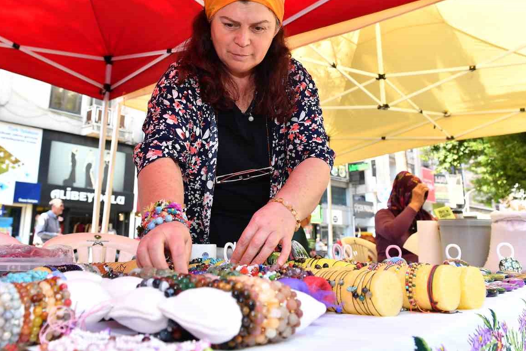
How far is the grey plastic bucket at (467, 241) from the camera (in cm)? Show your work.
Endpoints: (440, 242), (490, 242)
True span ≈ 24.5 cm
Span in the image = 490 - 440 = 50 px
Focal length ≈ 480 px
Distance = focal length * true span / span in the image = 480 * 24.5 / 50 = 235.2 cm
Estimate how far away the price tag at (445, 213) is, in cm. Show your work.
Endpoints: (433, 213), (453, 212)
True span ≈ 11.6 cm
Span in the image = sqrt((453 - 433)^2 + (213 - 212)^2) = 20 px
Distance = focal length * true span / span in the image = 480 * 11.6 / 20 = 278.4 cm
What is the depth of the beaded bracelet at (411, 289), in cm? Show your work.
Endpoints: (411, 263), (413, 310)
True span ≈ 7.6 cm
Span in the image = sqrt((413 - 411)^2 + (310 - 263)^2) = 47 px
Distance = focal length * true span / span in the image = 480 * 7.6 / 47 = 77.6 cm
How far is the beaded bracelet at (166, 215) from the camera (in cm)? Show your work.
Endpoints: (137, 234), (189, 223)
True span ≈ 10.6 cm
Span in the image = sqrt((189 - 137)^2 + (234 - 223)^2) = 53 px
Distance = focal length * true span / span in the image = 480 * 10.6 / 53 = 96.0 cm
